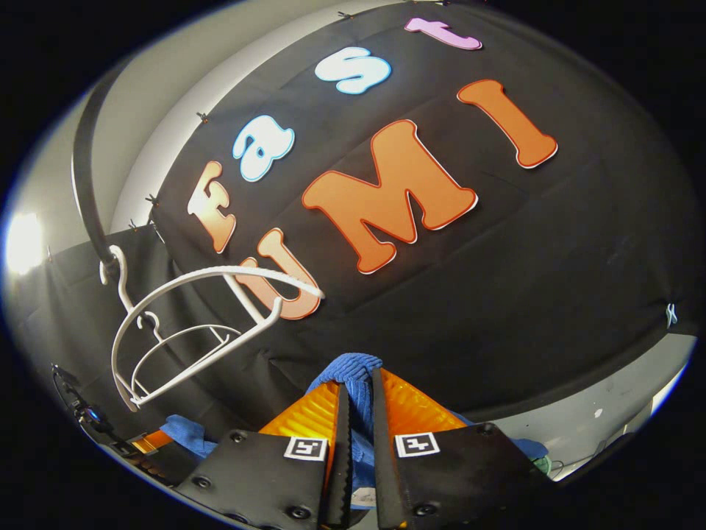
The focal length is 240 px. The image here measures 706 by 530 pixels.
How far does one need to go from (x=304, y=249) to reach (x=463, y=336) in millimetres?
535

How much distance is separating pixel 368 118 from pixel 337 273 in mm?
487

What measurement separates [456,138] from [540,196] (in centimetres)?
26.6

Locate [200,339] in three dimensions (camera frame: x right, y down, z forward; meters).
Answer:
(-0.606, 0.330, 0.748)

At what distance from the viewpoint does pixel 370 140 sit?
0.518 metres

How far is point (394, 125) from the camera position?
1.598 ft

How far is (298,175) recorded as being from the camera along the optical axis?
0.602 meters

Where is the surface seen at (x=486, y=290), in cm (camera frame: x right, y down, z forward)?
(34.8, 7.3, 54.2)

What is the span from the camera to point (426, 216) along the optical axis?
1.746ft

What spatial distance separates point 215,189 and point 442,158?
75.0cm

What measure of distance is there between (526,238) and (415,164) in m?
0.347

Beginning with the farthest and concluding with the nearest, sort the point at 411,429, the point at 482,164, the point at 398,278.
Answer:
the point at 398,278 → the point at 482,164 → the point at 411,429

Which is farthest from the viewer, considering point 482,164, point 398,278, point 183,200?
point 183,200

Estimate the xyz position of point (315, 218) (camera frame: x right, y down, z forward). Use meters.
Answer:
(-0.102, -0.140, 0.617)

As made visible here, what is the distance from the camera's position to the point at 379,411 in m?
0.082

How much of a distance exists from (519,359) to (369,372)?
0.743 m

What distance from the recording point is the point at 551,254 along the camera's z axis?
0.442m

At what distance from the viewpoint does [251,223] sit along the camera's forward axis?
0.691 meters

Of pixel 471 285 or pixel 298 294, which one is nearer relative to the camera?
pixel 471 285

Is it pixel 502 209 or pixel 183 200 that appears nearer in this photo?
pixel 502 209

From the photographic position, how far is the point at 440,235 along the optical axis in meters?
0.540

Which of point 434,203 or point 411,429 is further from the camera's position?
point 434,203

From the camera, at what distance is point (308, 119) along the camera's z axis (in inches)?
21.71
